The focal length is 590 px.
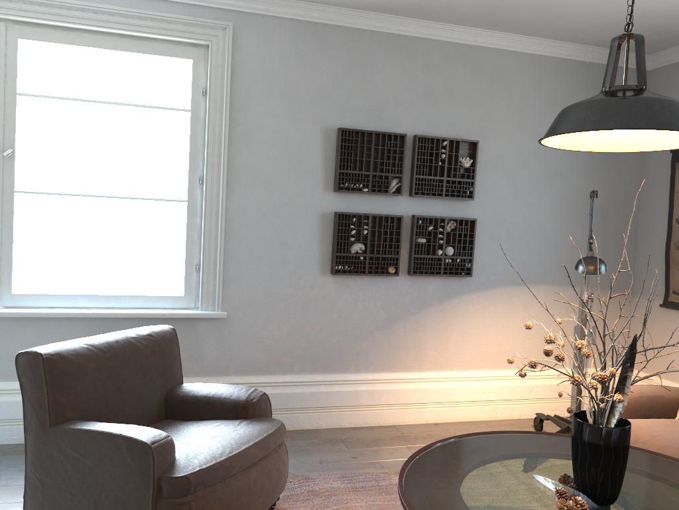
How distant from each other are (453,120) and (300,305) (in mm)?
1653

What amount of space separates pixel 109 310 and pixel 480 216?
2544mm

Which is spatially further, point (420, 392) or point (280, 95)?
point (420, 392)

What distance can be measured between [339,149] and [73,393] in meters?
2.16

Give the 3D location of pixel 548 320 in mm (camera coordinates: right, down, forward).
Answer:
(1562, 516, 4390)

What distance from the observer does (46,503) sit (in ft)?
7.65

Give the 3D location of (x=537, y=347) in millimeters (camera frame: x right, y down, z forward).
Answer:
(1473, 717, 4375)

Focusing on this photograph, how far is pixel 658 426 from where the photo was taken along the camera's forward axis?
290 cm

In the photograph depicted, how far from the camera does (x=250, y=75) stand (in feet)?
12.1

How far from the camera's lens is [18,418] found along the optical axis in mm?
3405

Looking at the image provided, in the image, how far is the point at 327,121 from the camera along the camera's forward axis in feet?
12.6

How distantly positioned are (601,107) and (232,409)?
1972 millimetres

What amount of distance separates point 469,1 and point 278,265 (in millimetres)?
2006

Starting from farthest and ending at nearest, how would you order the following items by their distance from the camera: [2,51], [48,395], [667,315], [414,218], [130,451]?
[667,315], [414,218], [2,51], [48,395], [130,451]

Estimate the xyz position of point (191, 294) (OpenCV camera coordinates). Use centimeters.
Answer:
(-93, 27, 371)

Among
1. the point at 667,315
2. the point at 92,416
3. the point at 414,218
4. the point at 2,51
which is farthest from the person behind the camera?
the point at 667,315

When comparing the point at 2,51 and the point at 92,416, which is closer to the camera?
the point at 92,416

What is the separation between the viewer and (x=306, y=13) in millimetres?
3737

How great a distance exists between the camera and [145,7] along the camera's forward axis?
3.51 m

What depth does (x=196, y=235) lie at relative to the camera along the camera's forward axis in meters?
3.70

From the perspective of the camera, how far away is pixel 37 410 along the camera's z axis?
2.35m

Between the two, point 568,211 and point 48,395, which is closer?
point 48,395

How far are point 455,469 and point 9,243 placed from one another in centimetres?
279
